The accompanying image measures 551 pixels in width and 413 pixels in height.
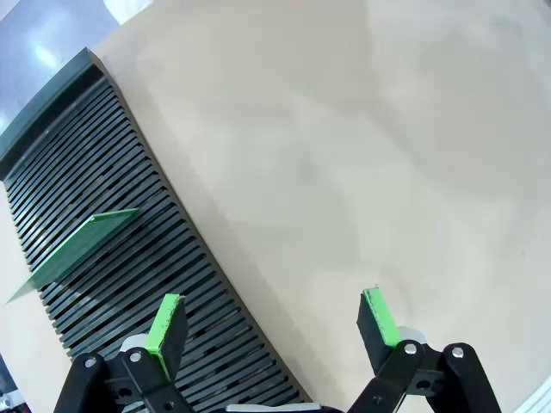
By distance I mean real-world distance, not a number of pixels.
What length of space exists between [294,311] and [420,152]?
0.17m

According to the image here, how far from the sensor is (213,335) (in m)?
0.22

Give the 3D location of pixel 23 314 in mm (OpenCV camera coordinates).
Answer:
(-281, 115, 252)

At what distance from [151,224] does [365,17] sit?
28.4cm

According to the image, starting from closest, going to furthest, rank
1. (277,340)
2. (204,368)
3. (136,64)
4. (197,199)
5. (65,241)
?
1. (65,241)
2. (204,368)
3. (277,340)
4. (197,199)
5. (136,64)

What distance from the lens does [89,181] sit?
246mm

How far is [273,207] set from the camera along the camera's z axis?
9.85 inches

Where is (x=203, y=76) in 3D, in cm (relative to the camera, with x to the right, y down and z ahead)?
(-6.8, -12.8, 27.3)

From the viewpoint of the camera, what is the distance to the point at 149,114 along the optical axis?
10.76 inches

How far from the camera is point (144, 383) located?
0.260ft

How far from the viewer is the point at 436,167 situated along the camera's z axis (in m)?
0.24

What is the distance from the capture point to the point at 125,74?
28.4 cm

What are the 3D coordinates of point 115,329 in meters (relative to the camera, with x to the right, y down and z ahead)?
(-0.135, 0.100, 0.227)

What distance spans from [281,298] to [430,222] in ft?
0.45

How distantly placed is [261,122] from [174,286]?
0.15m

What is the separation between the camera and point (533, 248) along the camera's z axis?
22.2 cm

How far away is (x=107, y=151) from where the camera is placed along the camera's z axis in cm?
24.9

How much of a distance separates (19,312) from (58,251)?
0.574 feet

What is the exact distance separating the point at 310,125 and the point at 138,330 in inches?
8.81

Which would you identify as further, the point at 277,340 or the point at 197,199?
the point at 197,199

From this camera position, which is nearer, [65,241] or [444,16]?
[65,241]

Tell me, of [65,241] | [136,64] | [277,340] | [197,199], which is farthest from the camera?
[136,64]

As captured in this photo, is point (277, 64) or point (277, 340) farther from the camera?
point (277, 64)
